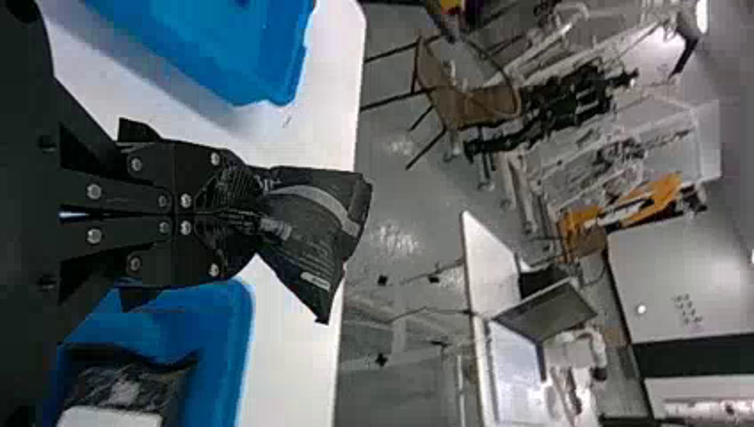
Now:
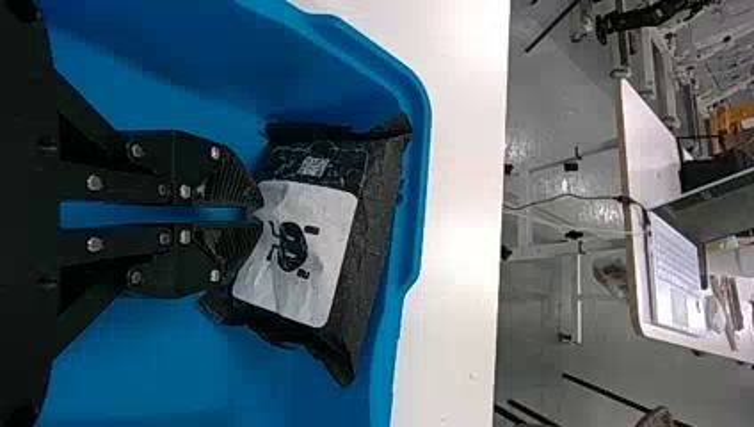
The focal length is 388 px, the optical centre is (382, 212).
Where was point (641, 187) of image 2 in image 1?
[484, 299]
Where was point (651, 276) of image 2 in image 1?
[494, 377]
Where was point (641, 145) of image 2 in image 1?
[481, 263]
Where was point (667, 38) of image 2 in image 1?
[519, 159]
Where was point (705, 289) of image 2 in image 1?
[544, 382]
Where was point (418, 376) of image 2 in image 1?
out of view
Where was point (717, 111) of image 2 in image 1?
[563, 215]
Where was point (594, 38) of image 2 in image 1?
[463, 157]
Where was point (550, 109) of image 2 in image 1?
[428, 217]
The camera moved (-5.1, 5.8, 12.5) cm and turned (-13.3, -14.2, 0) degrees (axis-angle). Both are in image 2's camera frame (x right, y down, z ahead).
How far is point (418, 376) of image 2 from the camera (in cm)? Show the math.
Match in image 1: out of view, so can't triangulate
Depth by eye ~ 29.2 cm
